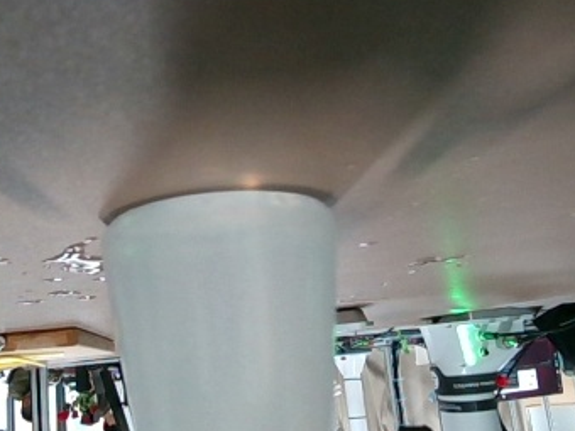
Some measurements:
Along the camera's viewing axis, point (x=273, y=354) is 6.7 in out.
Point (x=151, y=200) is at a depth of 6.9 in.
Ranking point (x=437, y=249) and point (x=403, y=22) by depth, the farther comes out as point (x=437, y=249).
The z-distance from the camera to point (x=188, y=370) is 6.6 in.
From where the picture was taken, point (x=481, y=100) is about 5.0 in away.
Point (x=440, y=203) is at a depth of 8.7 in.
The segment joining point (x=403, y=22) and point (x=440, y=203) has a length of 5.4 in.
